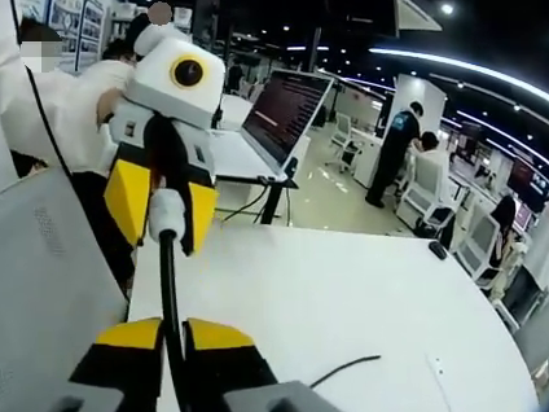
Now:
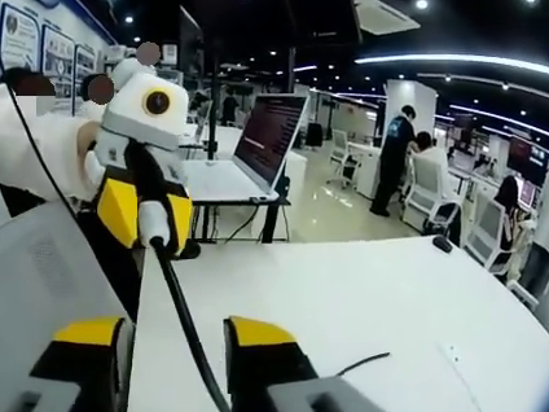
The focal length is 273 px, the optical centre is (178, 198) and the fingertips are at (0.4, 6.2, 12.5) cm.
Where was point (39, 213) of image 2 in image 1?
[40, 179]
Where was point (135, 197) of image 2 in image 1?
[147, 183]
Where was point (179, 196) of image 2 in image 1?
[202, 185]
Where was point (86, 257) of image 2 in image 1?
[82, 228]
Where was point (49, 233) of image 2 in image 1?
[47, 202]
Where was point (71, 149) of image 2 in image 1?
[90, 118]
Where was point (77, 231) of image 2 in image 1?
[76, 199]
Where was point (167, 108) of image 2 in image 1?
[200, 80]
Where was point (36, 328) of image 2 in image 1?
[33, 304]
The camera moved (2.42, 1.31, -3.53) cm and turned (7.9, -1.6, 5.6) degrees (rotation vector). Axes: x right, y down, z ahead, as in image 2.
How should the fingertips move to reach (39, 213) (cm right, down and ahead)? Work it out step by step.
Match in image 1: (40, 179)
Lens distortion: too large to triangulate
Estimated depth ≈ 29.0 cm
Right of the camera ≈ -16.3 cm
Down from the camera ≈ 1.7 cm
From the fingertips = (right, down, depth) - fingertips = (-16.3, 1.7, 29.0) - (0.4, 6.2, 12.5) = (-16.7, -4.5, 16.5) cm
Between the fingers? no
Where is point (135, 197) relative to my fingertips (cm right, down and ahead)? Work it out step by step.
Match in image 1: (147, 183)
Lens distortion: small
With the camera's turn undone = (147, 183) rotated by (-7.9, 1.6, -5.6) degrees = (155, 223)
Shift in y = 223 - 197 = 26 px
Pixels from centre = 223 - 198 = 25 px
Depth = (focal length * move down - pixels from centre * move ahead) / shift = (273 * 1.31 - 25 * (-3.53)) / 26 = (357.63 - (-88.25)) / 26 = 445.88 / 26 = 17.1 cm
Right of the camera = (x - centre x) * depth / focal length = (135 - 178) * 17.1 / 273 = -2.7 cm
Down from the camera = (y - centre y) * depth / focal length = (197 - 198) * 17.1 / 273 = -0.1 cm
From the fingertips = (right, down, depth) - fingertips = (-2.7, -0.1, 17.1) - (0.4, 6.2, 12.5) = (-3.1, -6.3, 4.6) cm
Between the fingers? no
